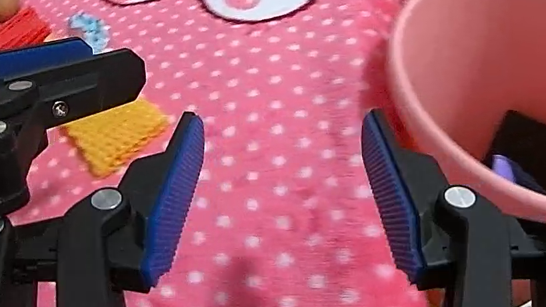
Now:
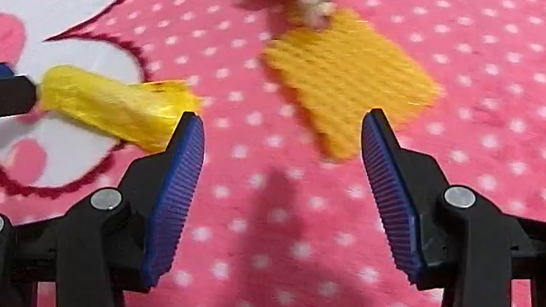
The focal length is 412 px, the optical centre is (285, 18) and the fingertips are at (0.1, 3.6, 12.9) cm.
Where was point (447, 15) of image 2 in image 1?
[185, 63]
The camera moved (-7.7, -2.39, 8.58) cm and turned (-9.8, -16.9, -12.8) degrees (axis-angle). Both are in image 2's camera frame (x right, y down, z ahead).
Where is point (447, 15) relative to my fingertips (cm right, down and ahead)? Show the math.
Same point in image 1: (185, 63)
Lens distortion: too large to triangulate
Depth by eye ≈ 22.1 cm
Right of the camera ≈ 9.2 cm
Down from the camera ≈ -0.2 cm
From the fingertips = (right, down, depth) - fingertips = (9.2, -0.2, 22.1) - (0.1, 3.6, 12.9) = (9.1, -3.8, 9.2) cm
Between the fingers? no
